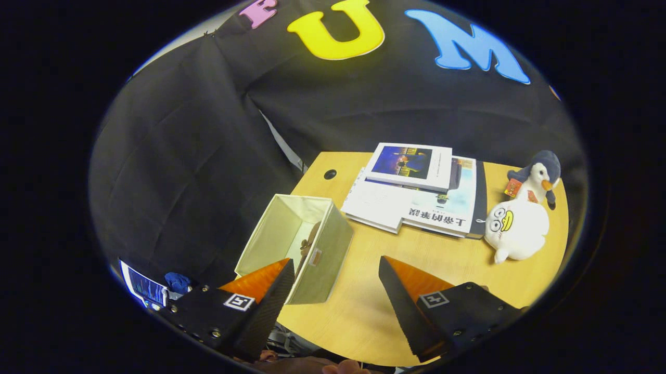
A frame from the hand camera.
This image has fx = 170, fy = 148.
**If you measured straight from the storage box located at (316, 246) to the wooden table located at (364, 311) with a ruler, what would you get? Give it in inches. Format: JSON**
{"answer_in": 8.9}

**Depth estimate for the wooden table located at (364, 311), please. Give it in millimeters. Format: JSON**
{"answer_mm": 304}

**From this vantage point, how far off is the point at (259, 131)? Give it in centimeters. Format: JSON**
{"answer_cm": 82.7}

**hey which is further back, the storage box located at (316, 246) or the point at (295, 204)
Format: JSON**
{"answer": "point at (295, 204)"}

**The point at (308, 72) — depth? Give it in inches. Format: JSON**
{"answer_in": 19.4}

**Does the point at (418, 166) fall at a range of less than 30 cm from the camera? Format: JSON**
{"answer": false}

